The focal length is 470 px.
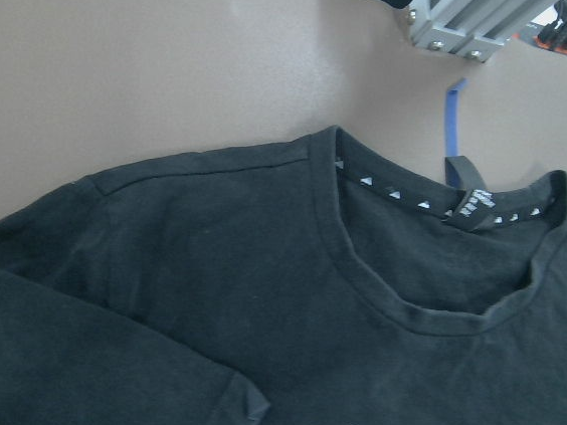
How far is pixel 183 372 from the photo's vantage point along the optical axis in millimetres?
231

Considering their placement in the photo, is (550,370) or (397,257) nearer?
(397,257)

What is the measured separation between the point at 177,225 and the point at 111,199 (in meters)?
0.035

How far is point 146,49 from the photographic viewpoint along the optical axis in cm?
27.1

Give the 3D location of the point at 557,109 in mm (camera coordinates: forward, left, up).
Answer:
(369, -217, 82)

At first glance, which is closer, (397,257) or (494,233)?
(397,257)

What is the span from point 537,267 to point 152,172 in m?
0.259

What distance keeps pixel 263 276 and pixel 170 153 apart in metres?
0.087

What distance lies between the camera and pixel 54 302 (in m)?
0.221

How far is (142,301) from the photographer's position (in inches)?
9.17

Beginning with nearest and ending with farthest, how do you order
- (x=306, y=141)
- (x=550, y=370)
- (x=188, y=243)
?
(x=188, y=243) → (x=306, y=141) → (x=550, y=370)

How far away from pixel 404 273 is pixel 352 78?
0.133m

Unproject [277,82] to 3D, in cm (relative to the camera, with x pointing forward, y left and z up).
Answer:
(29.4, 0.3, 8.1)

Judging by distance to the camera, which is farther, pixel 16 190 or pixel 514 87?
pixel 514 87

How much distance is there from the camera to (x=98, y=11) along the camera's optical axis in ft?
0.877

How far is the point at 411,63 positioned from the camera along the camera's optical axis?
0.330 meters

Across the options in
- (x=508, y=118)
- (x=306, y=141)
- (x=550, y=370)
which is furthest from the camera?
(x=508, y=118)

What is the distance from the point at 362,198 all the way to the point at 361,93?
74 millimetres

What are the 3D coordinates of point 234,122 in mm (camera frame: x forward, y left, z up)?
(279, 29, 54)

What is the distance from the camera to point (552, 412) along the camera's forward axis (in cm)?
29.6

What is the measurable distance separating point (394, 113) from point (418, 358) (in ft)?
0.523

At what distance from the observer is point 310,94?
0.300 metres

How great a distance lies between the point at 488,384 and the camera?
11.19 inches
